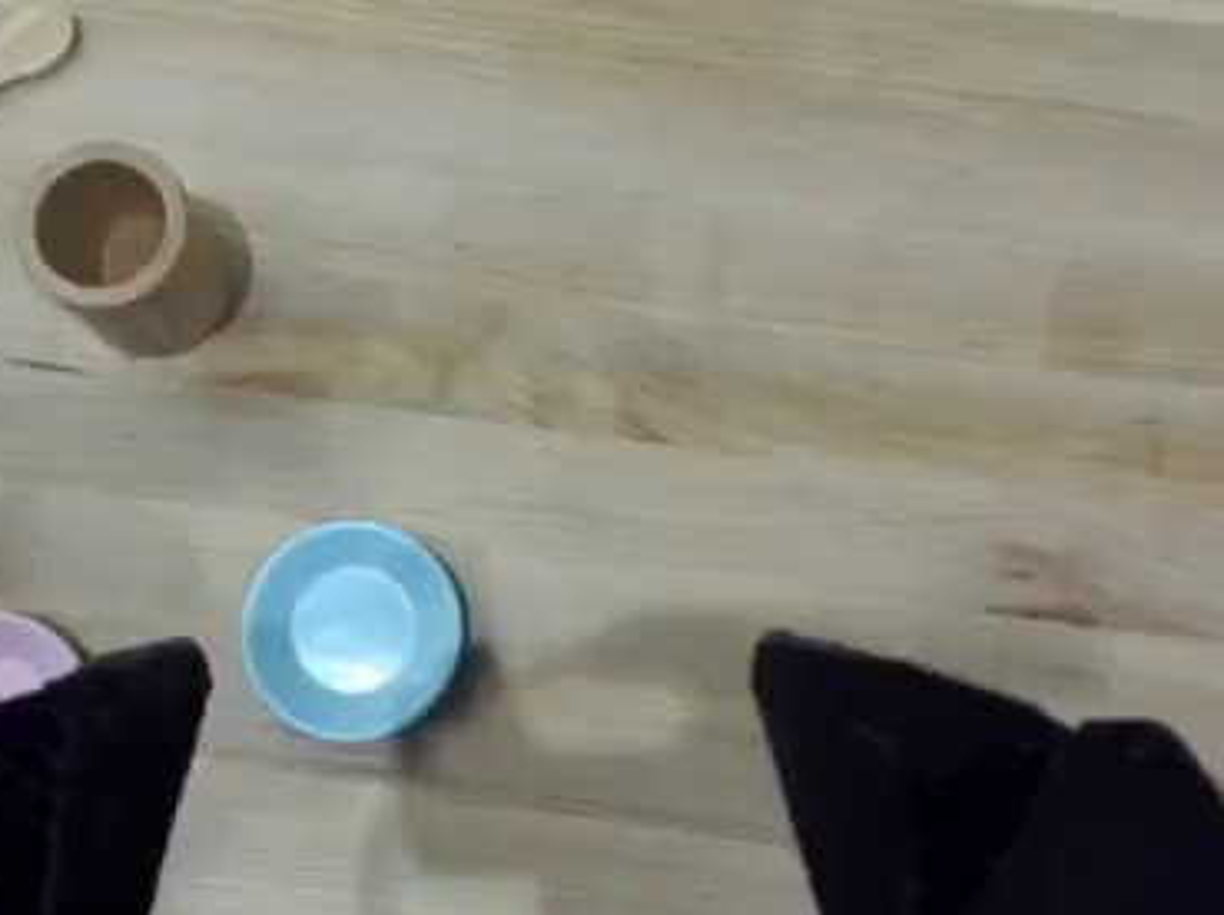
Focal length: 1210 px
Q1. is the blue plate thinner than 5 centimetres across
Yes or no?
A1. No.

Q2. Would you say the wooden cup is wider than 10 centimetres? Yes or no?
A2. No.

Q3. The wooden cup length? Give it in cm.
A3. 7.7 centimetres.

